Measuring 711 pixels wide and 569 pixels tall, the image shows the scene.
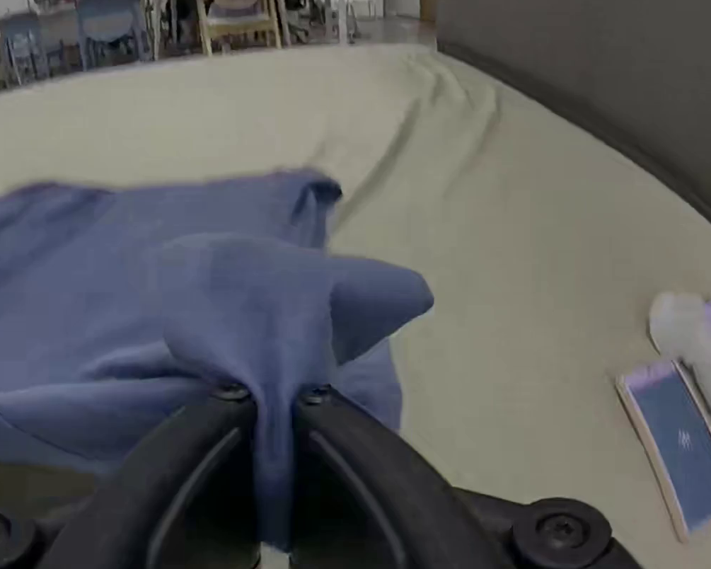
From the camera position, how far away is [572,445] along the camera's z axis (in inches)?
10.15

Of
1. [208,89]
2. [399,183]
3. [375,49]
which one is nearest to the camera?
[399,183]

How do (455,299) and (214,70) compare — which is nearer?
(455,299)

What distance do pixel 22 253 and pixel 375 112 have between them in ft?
1.966

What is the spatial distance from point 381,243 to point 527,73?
0.698m

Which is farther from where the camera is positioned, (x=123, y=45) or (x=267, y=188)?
(x=123, y=45)

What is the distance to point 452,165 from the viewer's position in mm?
543

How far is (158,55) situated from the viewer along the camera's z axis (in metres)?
2.781

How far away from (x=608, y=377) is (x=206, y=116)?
2.370ft

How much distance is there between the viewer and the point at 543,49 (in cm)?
72.7

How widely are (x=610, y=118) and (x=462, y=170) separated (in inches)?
14.50

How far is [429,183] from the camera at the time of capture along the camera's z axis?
19.76 inches

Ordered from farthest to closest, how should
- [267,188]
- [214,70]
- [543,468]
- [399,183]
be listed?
[214,70], [399,183], [267,188], [543,468]

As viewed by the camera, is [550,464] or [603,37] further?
[603,37]

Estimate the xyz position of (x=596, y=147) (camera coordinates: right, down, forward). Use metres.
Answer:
(0.443, -0.216, 0.623)

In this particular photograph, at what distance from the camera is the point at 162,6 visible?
2853mm

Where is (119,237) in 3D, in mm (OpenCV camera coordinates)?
(-215, -37, 325)

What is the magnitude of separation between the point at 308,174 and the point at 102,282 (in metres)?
0.285

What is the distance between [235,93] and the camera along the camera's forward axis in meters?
0.769

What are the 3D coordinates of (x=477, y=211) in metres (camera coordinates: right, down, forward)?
(0.146, -0.080, 0.463)

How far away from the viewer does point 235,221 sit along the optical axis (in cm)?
36.4

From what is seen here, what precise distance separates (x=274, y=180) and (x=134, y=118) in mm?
434

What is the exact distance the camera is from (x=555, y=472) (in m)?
0.244
